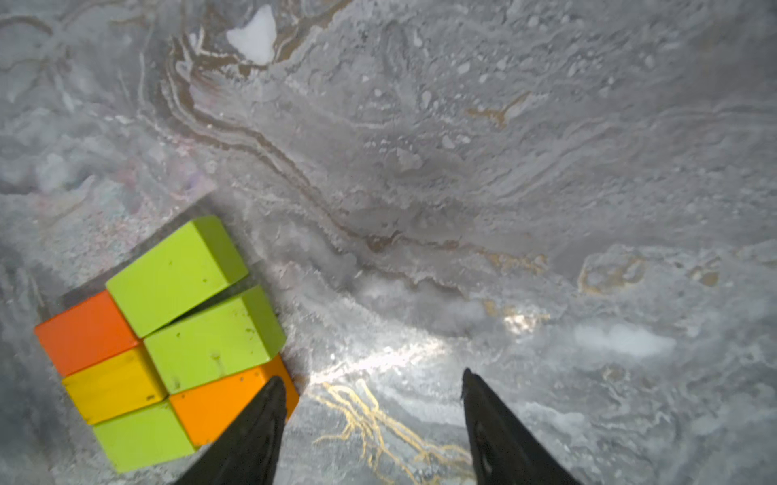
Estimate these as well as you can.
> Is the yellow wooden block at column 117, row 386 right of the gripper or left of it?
Left
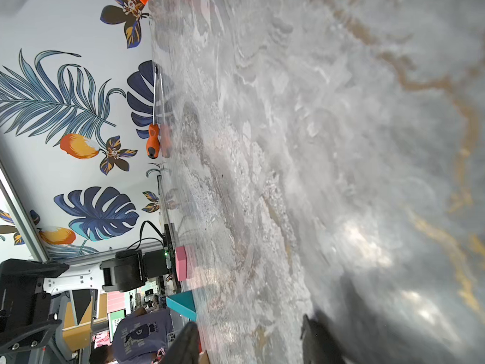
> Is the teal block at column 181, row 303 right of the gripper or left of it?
Left
